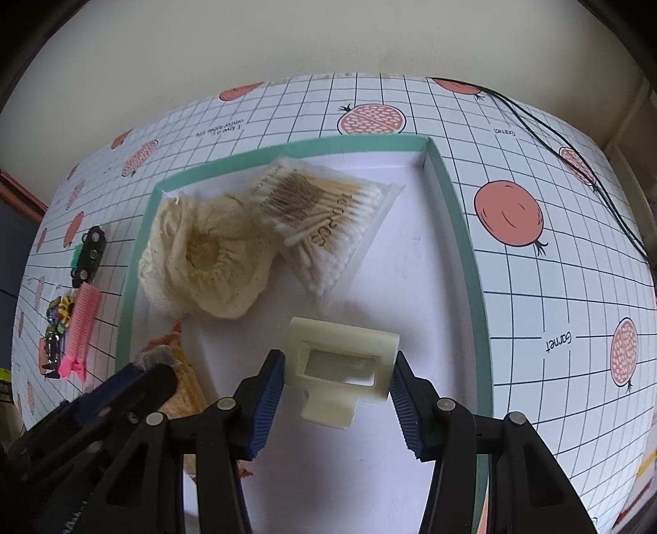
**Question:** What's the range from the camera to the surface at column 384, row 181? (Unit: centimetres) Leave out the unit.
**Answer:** 16.5

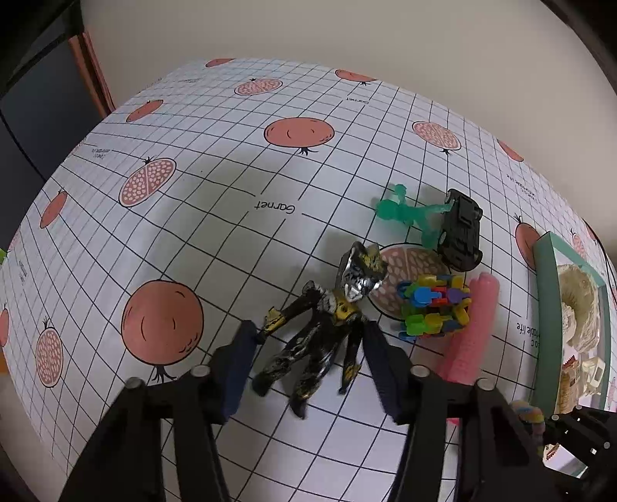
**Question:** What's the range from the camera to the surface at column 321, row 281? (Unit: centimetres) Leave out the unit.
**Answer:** 15.2

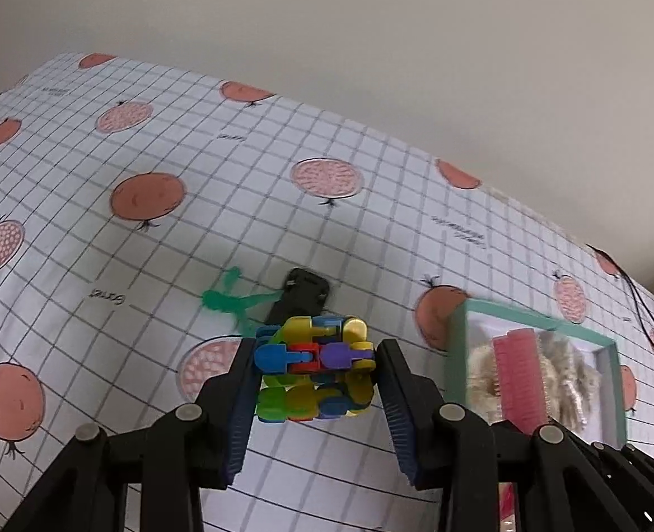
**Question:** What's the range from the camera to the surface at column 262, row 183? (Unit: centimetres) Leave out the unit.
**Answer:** 32.0

